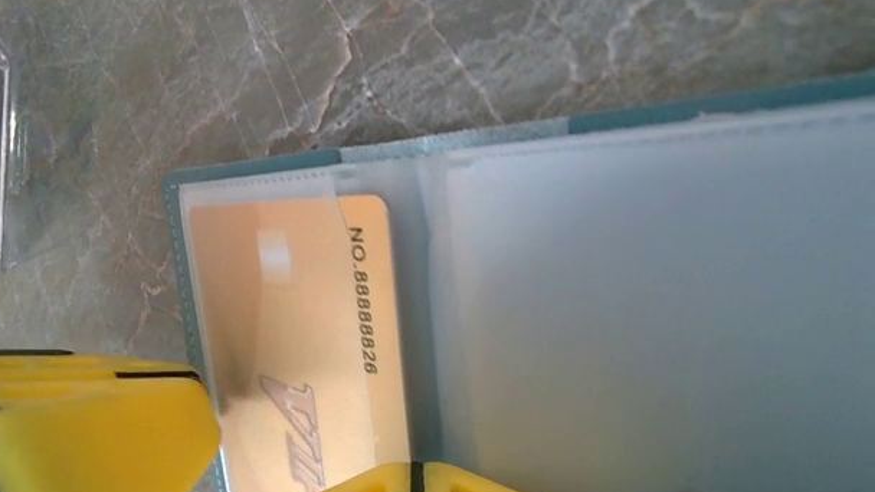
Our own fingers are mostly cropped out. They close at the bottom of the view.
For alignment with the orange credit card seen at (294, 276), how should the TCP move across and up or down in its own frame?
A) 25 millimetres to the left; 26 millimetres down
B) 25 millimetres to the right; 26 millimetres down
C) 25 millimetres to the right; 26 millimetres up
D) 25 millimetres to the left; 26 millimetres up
D) 25 millimetres to the left; 26 millimetres up
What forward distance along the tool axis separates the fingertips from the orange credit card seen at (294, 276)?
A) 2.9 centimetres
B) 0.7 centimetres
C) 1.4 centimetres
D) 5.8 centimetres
A) 2.9 centimetres
